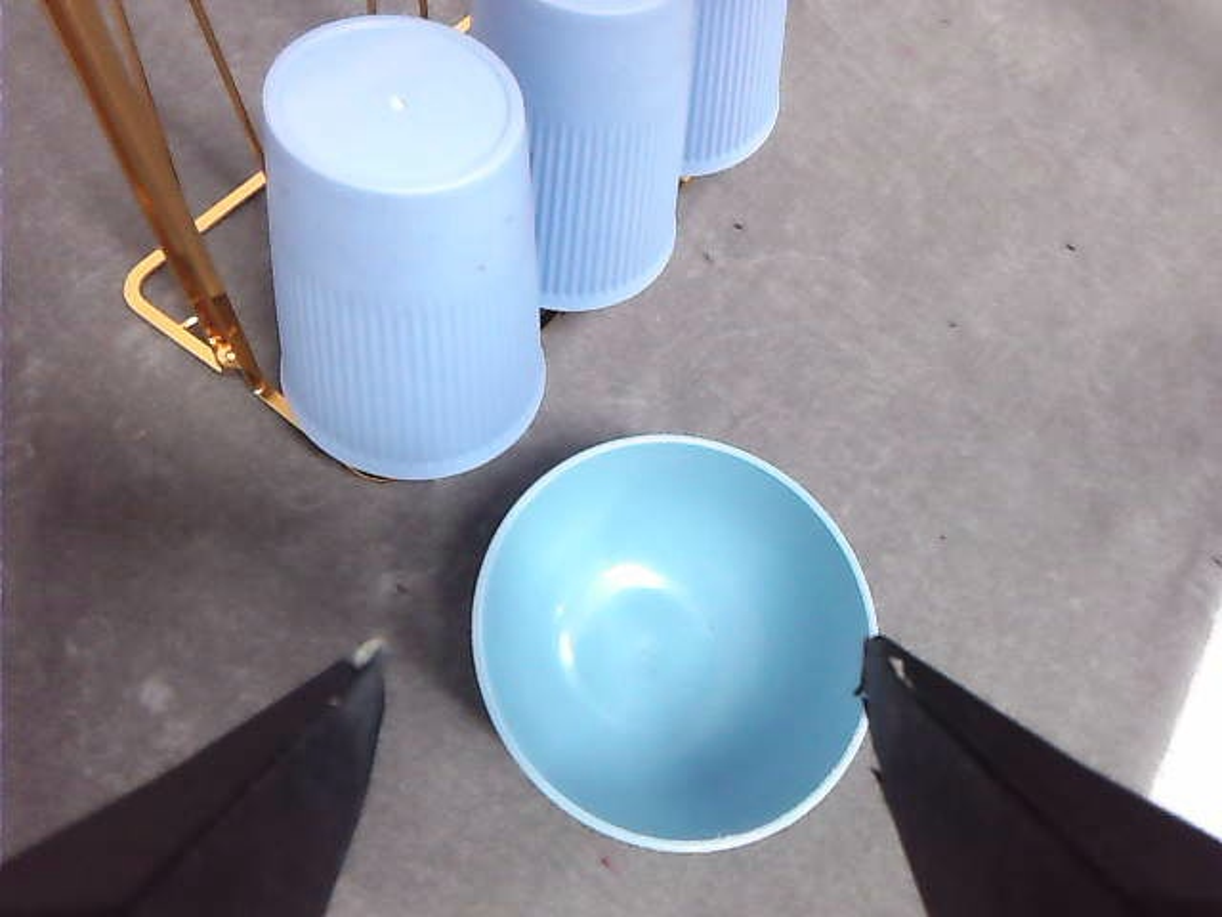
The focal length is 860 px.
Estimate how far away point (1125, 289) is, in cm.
41.9
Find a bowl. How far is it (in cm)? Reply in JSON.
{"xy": [673, 621], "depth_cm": 30.6}
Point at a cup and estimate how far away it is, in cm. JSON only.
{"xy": [401, 209], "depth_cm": 18.8}
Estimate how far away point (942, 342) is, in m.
0.387
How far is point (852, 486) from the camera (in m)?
0.350
